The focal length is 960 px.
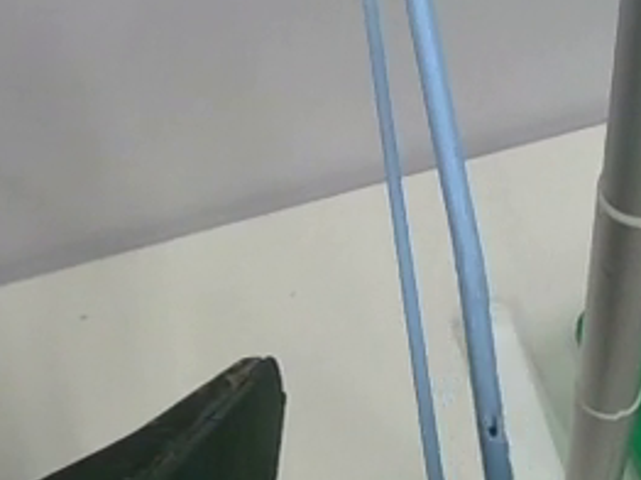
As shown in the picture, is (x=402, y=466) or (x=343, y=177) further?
(x=343, y=177)

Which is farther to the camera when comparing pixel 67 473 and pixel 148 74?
pixel 148 74

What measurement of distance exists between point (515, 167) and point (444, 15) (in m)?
0.144

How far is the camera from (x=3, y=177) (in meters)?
0.645

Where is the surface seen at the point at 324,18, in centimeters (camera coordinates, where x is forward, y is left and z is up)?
(60.4, -0.4, 13.8)

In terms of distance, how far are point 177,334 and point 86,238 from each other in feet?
0.338

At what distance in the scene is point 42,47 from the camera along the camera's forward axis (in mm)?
575

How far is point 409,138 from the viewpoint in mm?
703

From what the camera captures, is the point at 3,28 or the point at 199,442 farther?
the point at 3,28

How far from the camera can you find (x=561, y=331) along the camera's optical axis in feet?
2.041

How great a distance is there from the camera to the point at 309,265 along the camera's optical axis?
0.682 m

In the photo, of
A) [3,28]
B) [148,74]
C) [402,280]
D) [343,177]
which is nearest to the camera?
[3,28]

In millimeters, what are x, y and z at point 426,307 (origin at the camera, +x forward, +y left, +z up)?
(648, -73, -46)

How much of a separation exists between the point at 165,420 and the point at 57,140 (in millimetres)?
539

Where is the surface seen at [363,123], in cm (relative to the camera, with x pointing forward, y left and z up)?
(68.2, -3.2, 8.2)

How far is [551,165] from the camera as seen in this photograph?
71.0 cm

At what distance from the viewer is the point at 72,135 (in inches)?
24.80

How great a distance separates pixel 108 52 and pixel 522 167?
1.007ft

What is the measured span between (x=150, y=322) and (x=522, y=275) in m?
0.256

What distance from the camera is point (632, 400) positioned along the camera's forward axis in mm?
309

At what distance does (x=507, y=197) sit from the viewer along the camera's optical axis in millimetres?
696

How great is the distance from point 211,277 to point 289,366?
94mm

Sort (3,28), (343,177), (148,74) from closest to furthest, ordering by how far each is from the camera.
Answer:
(3,28), (148,74), (343,177)
